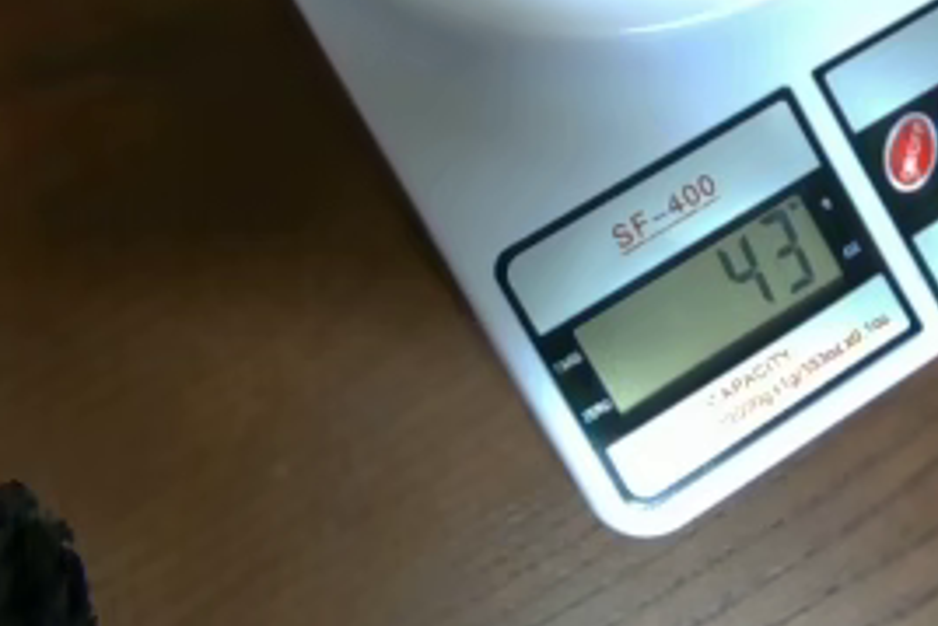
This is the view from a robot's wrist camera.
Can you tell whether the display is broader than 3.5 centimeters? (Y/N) N.
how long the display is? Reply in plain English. Roughly 5.1 centimeters.
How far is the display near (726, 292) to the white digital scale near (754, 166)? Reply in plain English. It's about 2.5 centimeters.
